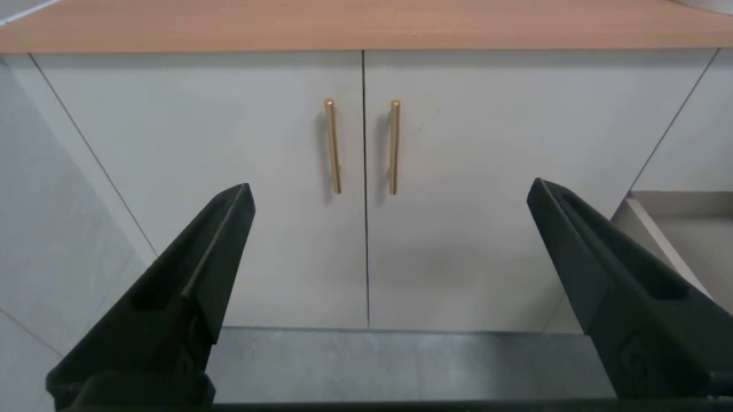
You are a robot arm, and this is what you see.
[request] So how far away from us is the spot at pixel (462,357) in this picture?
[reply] The spot at pixel (462,357) sits about 91.6 cm away.
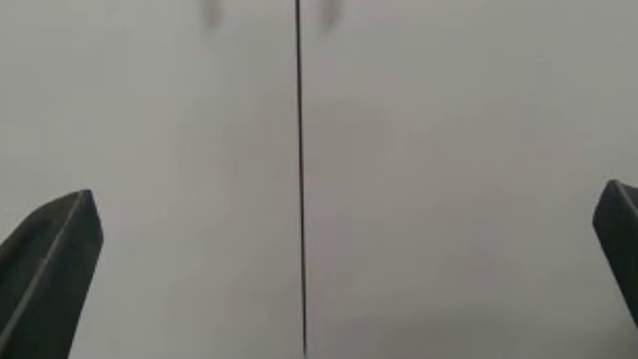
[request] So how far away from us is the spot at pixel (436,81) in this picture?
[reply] The spot at pixel (436,81) sits about 49.0 cm away.
